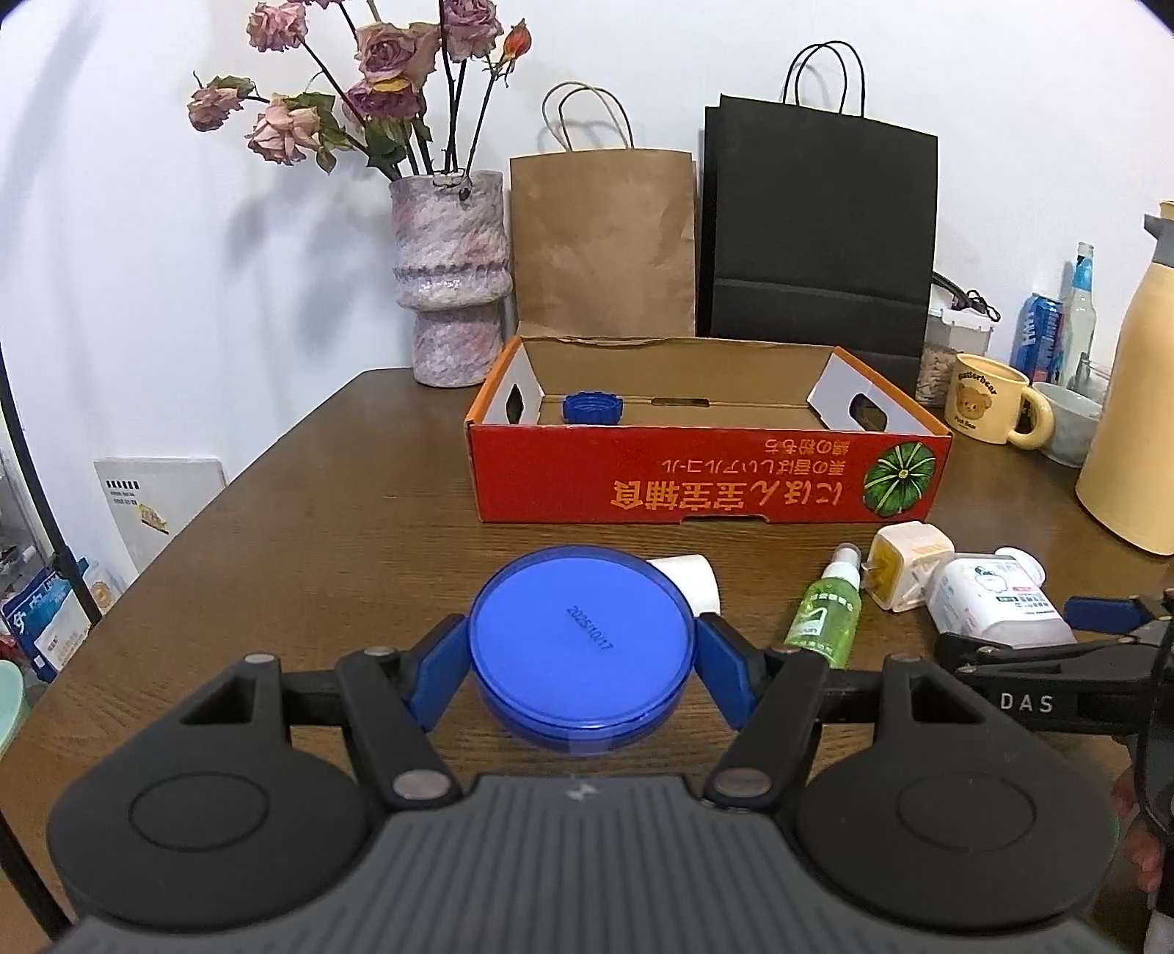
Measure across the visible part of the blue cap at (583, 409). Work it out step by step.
Real span ~ 5.5 cm
Edge pixels: (561, 409), (623, 409)
Span in pixels = 623 - 561 = 62 px
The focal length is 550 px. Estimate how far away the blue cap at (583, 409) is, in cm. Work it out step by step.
Depth = focal length * real span / span in pixels = 550 * 5.5 / 62 = 48.8 cm
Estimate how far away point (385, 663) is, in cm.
10.1
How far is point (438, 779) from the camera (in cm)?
6.1
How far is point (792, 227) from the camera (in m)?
0.490
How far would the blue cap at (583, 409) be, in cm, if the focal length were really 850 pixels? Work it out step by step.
Depth = focal length * real span / span in pixels = 850 * 5.5 / 62 = 75.4 cm
